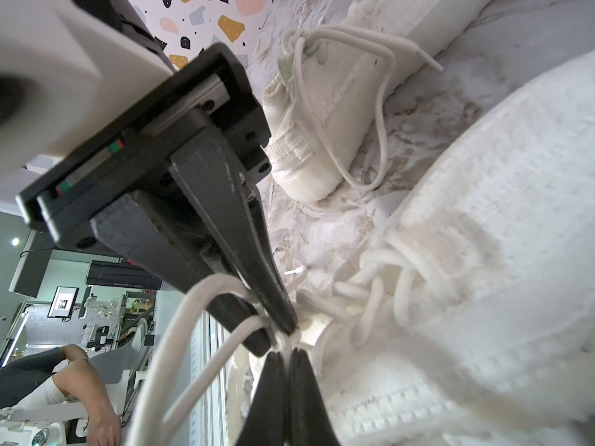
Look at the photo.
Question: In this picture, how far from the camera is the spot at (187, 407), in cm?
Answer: 6.9cm.

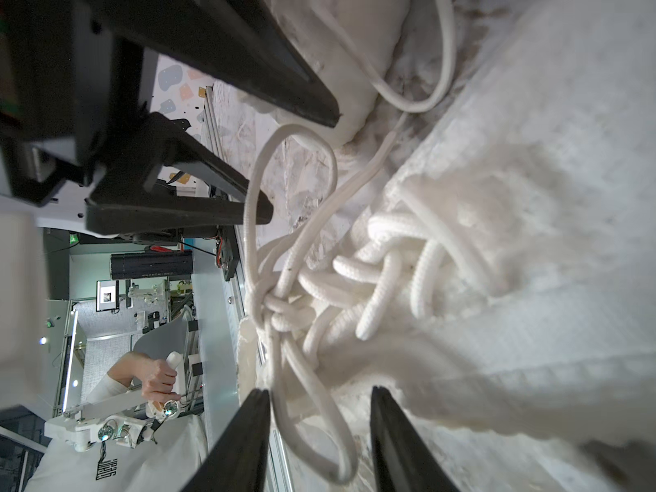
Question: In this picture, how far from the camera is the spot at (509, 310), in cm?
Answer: 6.4cm.

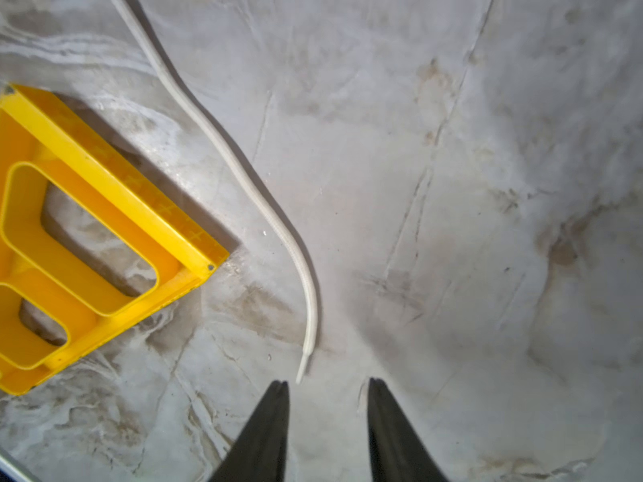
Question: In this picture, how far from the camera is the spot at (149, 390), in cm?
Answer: 15.3cm.

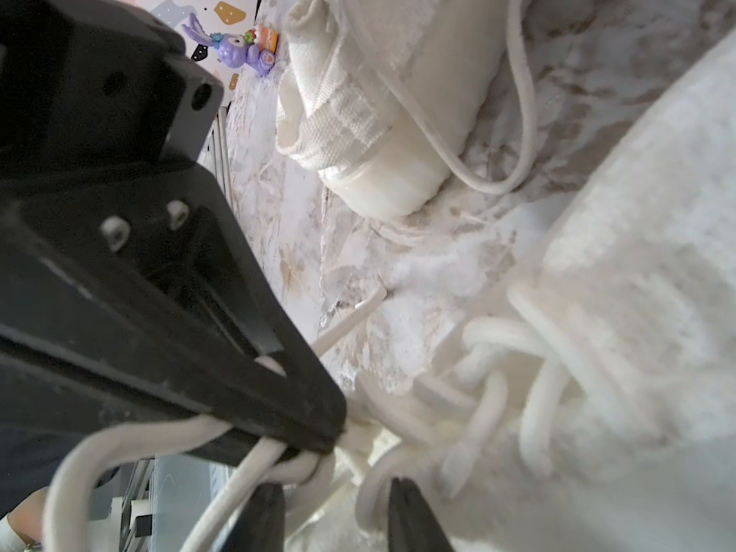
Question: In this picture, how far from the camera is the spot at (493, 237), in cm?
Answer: 16.6cm.

